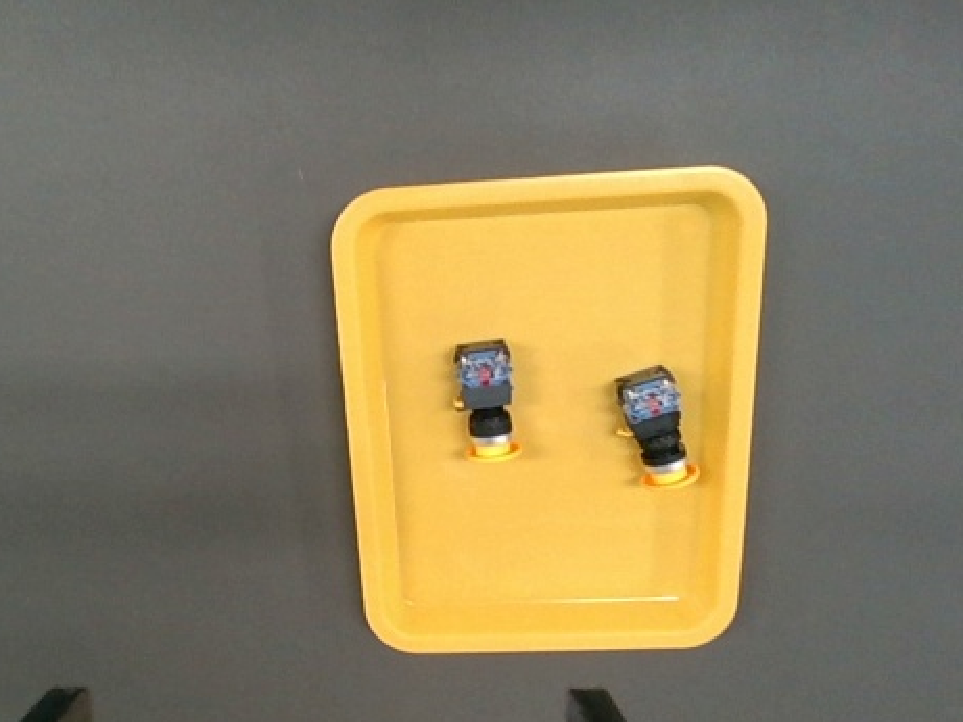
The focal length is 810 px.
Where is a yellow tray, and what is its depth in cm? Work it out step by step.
Pixel: (608, 274)
Edge pixels: (546, 178), (564, 647)
Span in the image = √((564 − 546)² + (647 − 178)²) = 469 px
Real span ≈ 33.1 cm
Depth = focal length × real span ÷ span in the image = 810 × 33.1 ÷ 469 = 57.2 cm
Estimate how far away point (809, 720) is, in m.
0.62
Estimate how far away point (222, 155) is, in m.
0.53
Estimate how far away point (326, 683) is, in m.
0.65
